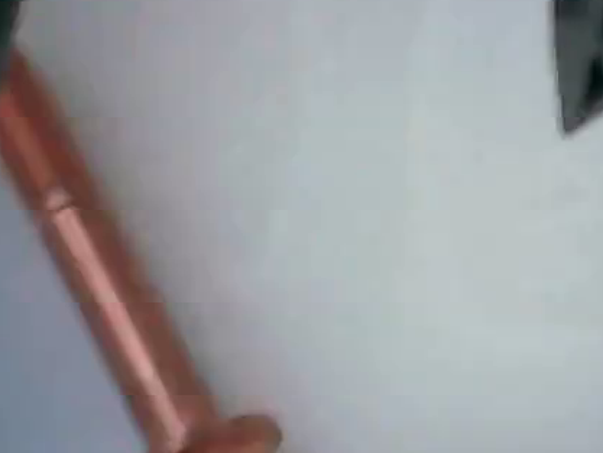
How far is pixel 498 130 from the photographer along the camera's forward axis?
0.202 m

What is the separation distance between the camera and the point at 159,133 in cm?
19.6

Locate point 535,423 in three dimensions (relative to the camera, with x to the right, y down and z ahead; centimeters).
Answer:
(7.8, 6.5, 21.2)

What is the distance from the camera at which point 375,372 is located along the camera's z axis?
0.207 meters

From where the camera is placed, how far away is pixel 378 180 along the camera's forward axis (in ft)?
0.655

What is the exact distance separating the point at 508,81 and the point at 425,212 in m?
0.047

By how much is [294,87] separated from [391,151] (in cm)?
3.5

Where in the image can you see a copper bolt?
(109,298)

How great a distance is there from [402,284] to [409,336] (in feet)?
0.056

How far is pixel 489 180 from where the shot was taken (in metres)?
0.202

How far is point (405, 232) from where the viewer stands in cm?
20.2

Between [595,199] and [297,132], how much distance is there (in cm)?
9.8

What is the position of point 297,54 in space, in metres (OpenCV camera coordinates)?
(-0.001, -0.050, 0.194)

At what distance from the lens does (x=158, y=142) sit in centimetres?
19.6

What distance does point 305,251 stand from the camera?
201 millimetres
